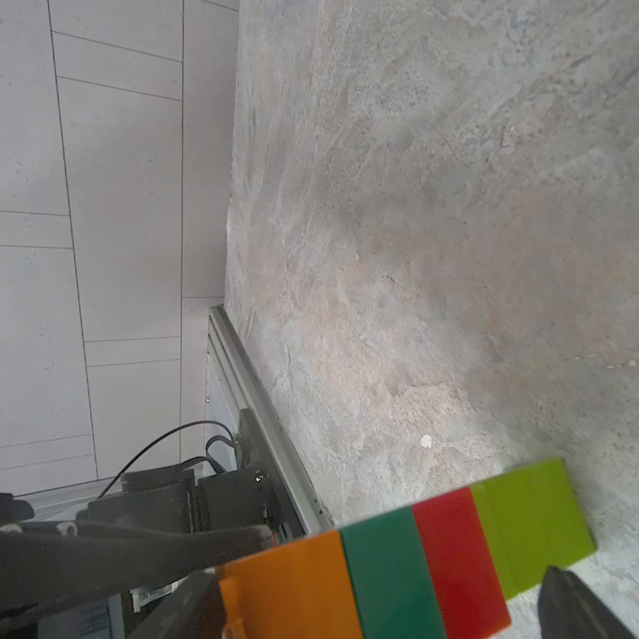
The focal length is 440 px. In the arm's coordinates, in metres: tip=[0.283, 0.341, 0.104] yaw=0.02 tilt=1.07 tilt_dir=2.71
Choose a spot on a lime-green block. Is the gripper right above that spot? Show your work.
Lime-green block: at (538, 533)
Spot straight below the gripper: (621, 495)
Error right in the image ≈ -0.010 m
Error up in the image ≈ -0.010 m
Image right, in the arm's axes = (cos(yaw), sin(yaw)) = (cos(0.02), sin(0.02)) = (1.000, 0.020)
Image up, in the arm's axes = (-sin(yaw), cos(yaw)) = (-0.020, 1.000)
Move = error right × image right + error up × image up = -0.010 × (1.000, 0.020) + (-0.010) × (-0.020, 1.000) = (-0.010, -0.010) m
Goal = tip + move = (0.283, 0.341) + (-0.010, -0.010) = (0.273, 0.331) m
Length of the move = √((-0.010)² + (-0.010)²) = 0.014 m
Lined up (within 0.02 m)? 0.014 < 0.02, so yes
